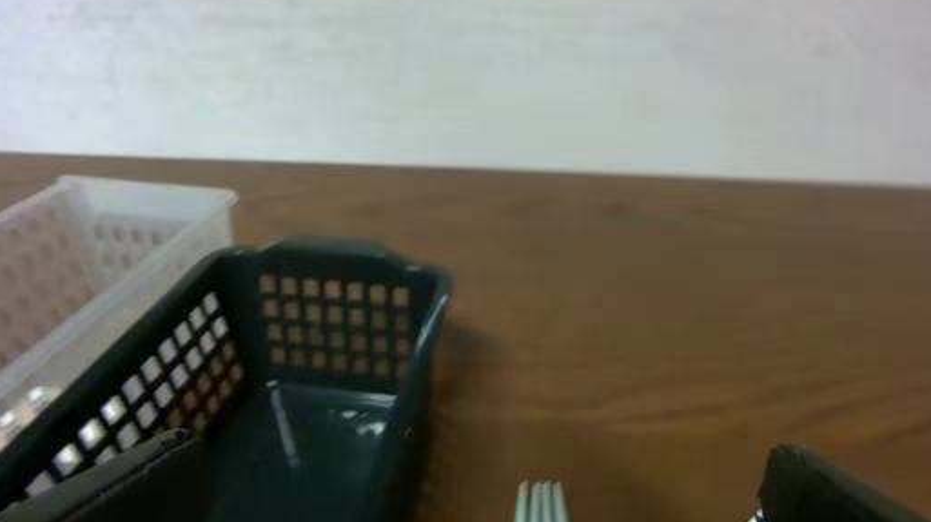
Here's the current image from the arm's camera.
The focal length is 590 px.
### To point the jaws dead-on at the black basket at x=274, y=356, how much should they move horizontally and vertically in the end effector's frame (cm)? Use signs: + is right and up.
[-12, -11]

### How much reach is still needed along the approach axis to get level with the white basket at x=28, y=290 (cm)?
23

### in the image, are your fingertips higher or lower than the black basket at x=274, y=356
lower

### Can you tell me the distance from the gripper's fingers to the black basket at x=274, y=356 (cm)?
27

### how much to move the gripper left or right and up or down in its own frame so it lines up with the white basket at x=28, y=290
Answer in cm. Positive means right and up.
[-27, -8]

